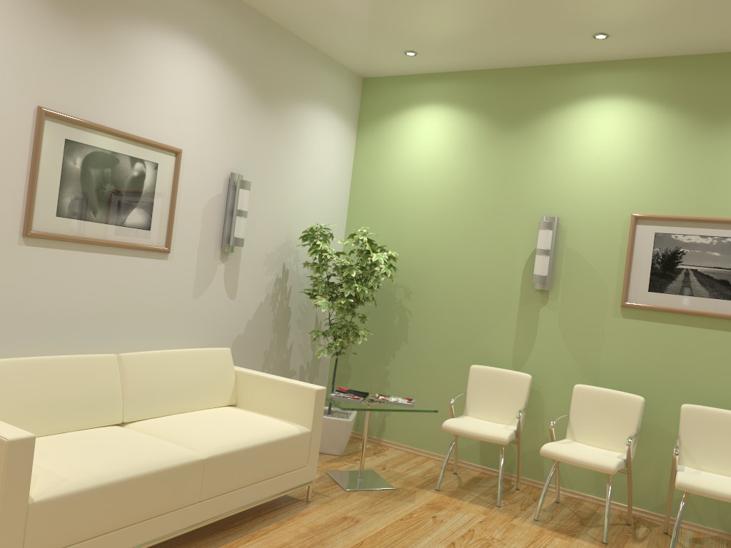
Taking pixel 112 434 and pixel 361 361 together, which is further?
pixel 361 361

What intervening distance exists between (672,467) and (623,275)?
1401 millimetres

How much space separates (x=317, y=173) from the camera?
554 centimetres

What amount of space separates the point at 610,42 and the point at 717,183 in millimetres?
1252

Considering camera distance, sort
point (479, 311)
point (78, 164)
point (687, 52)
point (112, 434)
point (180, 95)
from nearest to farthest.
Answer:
point (112, 434) → point (78, 164) → point (180, 95) → point (687, 52) → point (479, 311)

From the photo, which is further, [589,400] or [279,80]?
[279,80]

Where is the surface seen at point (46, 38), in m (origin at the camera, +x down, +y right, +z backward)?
(-1.25, -1.69, -3.36)

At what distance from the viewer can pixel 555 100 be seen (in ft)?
16.6

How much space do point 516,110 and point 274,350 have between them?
282 cm

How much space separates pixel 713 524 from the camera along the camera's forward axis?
4324 millimetres

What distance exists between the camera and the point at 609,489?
4050 mm

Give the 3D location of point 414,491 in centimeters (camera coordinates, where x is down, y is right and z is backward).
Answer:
(155, 35, -452)

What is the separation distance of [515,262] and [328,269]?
1525 millimetres

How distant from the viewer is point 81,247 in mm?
3662

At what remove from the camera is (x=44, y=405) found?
10.2 feet

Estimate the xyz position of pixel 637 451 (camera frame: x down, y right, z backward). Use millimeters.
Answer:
(1287, 1976, -4594)

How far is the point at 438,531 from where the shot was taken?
12.6 ft

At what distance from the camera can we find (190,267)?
439 cm

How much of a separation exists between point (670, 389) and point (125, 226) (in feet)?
12.7

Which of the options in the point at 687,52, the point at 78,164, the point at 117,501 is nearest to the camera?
the point at 117,501

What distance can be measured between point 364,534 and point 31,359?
204 centimetres

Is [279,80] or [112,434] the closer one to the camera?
[112,434]

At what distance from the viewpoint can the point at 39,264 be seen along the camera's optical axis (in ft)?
11.3
